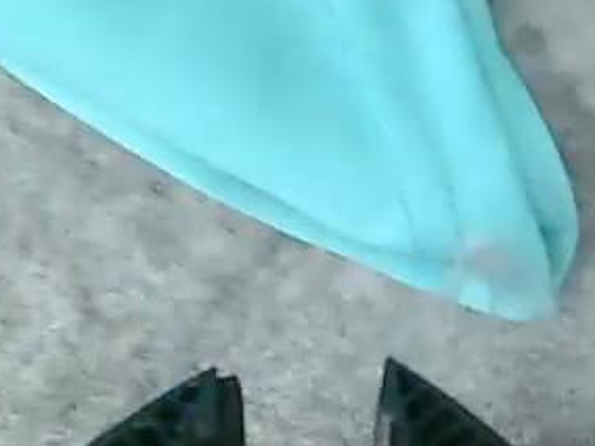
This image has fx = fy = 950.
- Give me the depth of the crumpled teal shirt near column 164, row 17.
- roughly 14.6 cm
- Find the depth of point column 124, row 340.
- roughly 18.6 cm
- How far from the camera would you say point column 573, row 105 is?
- roughly 15.3 cm
